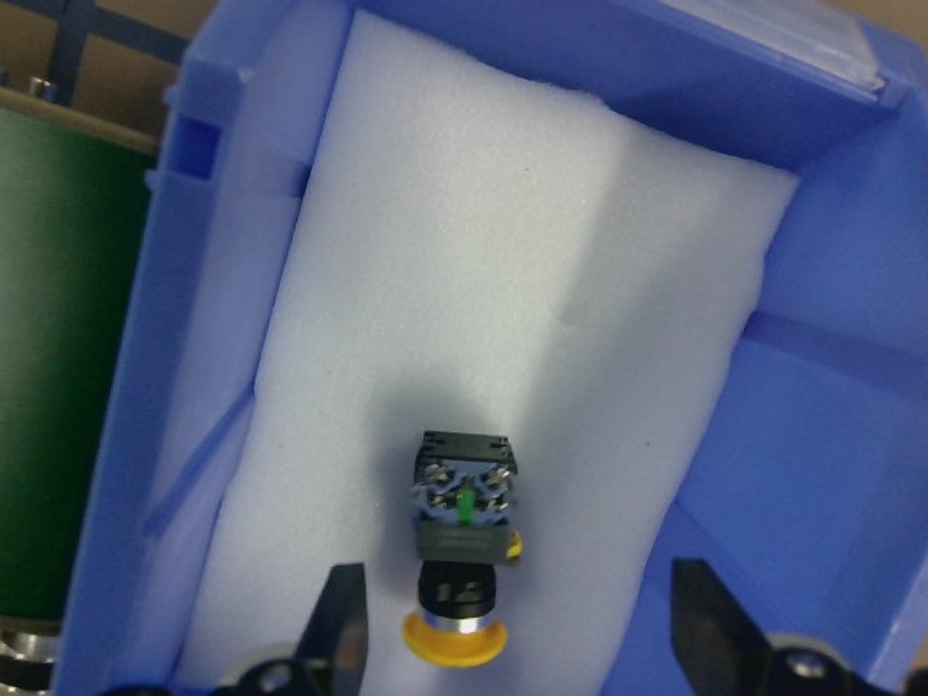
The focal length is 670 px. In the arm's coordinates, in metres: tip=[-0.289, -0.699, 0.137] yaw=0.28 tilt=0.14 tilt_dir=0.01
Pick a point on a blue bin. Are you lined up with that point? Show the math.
Blue bin: pixel (801, 499)
Spot straight below the gripper: (475, 489)
Error right in the image ~ 0.100 m
Error up in the image ~ 0.000 m
Image right, in the arm's axes = (cos(yaw), sin(yaw)) = (cos(0.28), sin(0.28)) = (0.961, 0.276)
Image up, in the arm's axes = (-sin(yaw), cos(yaw)) = (-0.276, 0.961)
Move = error right * image right + error up * image up = 0.100 * (0.961, 0.276) + 0.000 * (-0.276, 0.961) = (0.096, 0.028) m
New position = tip + move = (-0.289, -0.699) + (0.096, 0.028) = (-0.193, -0.671) m
Length of the move = sqrt(0.096**2 + 0.028**2) = 0.100 m
Lined up (within 0.02 m)? 0.100 >= 0.02, so no
